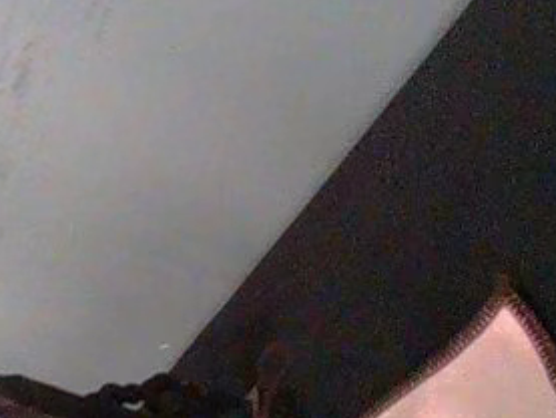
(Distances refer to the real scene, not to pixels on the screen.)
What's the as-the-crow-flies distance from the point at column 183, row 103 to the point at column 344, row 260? roughly 0.112 m
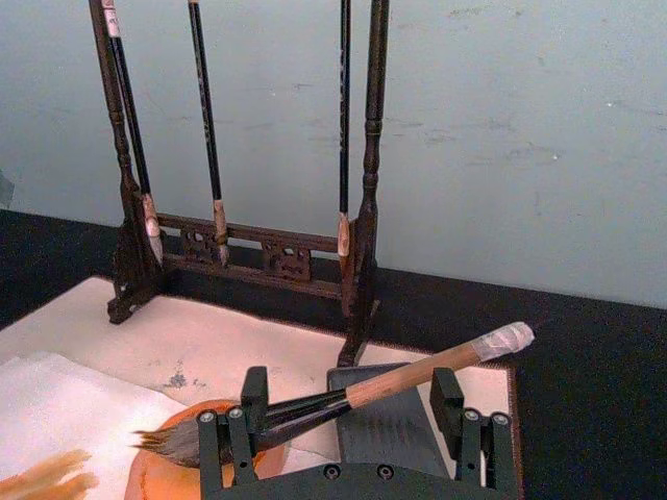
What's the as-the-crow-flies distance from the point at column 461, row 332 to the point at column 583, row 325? roughly 0.126 m
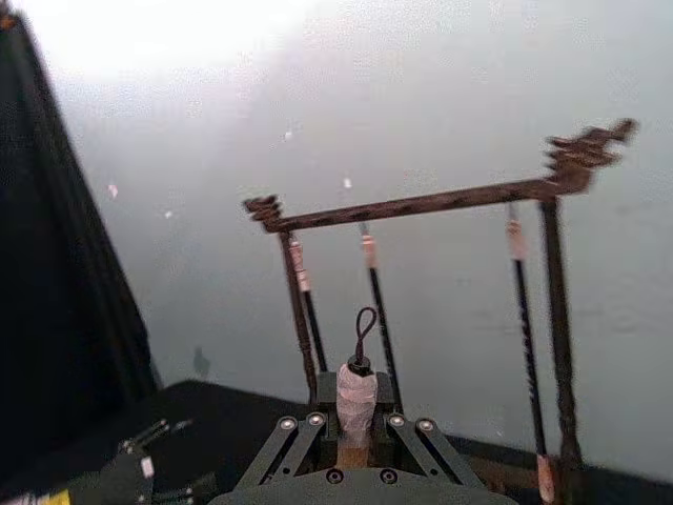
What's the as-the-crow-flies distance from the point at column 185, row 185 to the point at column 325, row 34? roughly 0.386 m
